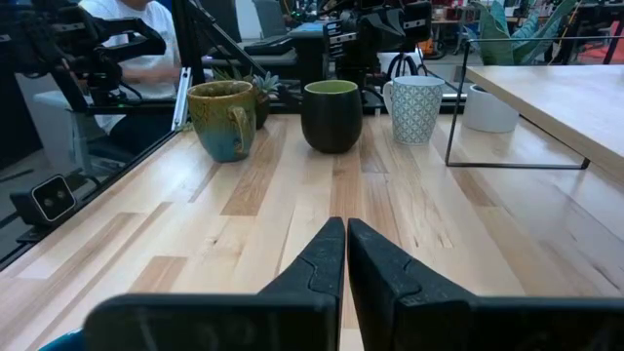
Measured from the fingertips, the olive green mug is 41cm away.
